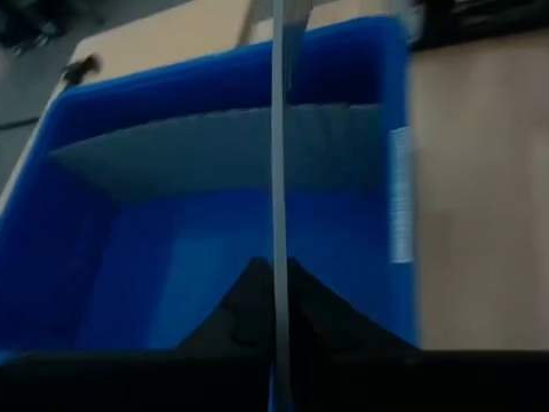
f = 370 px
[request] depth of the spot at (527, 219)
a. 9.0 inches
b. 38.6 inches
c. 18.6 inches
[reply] c
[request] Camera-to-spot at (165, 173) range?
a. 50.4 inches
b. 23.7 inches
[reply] b
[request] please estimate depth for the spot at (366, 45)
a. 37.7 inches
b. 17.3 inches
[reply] b
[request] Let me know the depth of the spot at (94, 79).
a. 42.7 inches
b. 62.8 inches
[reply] a
